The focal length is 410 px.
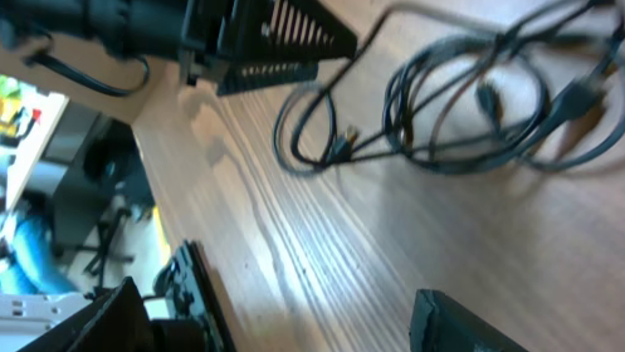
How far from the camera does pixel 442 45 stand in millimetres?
384

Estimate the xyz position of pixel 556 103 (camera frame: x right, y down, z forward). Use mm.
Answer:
(173, -52, 300)

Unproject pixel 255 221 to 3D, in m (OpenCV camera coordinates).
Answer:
(-0.070, 0.056, 0.498)

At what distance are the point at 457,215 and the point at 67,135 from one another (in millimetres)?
2323

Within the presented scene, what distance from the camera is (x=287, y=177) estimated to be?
1.575 feet

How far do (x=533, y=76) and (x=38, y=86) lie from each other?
783 millimetres

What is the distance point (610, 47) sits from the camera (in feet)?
0.966

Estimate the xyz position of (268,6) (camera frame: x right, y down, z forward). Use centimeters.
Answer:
(-2.4, -9.0, 21.2)

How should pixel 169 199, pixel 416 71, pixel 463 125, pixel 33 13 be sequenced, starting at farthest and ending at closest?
pixel 169 199 → pixel 416 71 → pixel 463 125 → pixel 33 13

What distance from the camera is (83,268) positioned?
8.543 feet

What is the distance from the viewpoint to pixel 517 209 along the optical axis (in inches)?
12.23

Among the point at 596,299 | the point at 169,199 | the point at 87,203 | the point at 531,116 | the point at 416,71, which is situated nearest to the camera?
the point at 596,299

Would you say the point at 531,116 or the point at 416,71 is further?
the point at 416,71

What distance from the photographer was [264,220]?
1.600ft

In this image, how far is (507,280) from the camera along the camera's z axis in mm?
304

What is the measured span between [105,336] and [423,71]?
0.370 metres

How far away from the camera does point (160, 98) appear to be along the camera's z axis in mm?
774

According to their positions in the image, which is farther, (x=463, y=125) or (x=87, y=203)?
(x=87, y=203)

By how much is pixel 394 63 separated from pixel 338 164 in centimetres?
11.7

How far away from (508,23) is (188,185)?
47.5 cm

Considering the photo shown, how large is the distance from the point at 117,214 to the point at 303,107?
245.7cm

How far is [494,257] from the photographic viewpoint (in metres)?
0.313

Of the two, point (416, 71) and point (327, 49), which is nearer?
point (327, 49)
